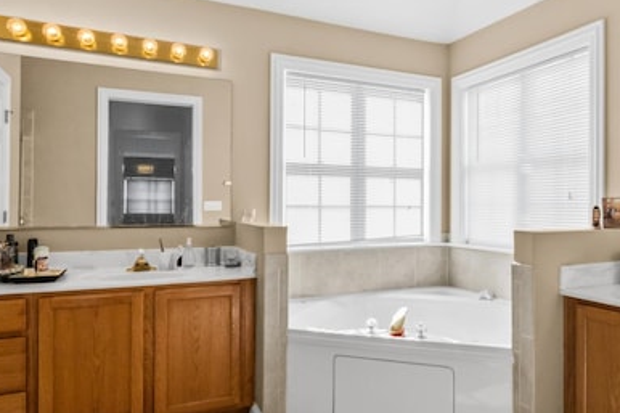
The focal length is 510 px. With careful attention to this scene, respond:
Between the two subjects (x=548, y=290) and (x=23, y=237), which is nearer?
(x=548, y=290)

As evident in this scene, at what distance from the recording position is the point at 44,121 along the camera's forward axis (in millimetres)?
3105

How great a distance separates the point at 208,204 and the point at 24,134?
103 centimetres

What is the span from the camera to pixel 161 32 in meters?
3.34

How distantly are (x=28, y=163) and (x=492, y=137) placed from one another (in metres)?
2.94

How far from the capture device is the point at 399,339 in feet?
8.15

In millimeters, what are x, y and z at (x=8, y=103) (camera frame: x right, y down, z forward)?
(-1609, -561, 3067)

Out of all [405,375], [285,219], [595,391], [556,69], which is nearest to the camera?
[595,391]

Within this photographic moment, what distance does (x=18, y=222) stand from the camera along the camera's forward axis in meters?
3.06

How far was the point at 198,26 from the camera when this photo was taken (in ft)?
11.2

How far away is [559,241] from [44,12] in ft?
10.1

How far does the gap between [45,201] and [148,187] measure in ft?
1.73

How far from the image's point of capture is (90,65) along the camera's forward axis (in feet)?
10.5

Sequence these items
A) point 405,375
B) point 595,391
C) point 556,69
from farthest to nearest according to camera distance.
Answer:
point 556,69 > point 405,375 > point 595,391

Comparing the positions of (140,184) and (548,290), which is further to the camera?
(140,184)

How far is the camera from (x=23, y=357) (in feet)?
8.39

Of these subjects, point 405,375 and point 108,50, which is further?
point 108,50

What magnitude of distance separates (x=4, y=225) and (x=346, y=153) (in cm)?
211

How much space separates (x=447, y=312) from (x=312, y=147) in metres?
1.51

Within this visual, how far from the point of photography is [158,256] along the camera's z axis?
325 centimetres

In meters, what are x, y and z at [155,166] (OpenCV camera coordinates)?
(-0.92, -0.24, 3.28)

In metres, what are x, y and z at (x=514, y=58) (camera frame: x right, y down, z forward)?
(1.39, -1.01, 3.29)

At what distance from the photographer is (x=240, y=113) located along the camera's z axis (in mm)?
3466
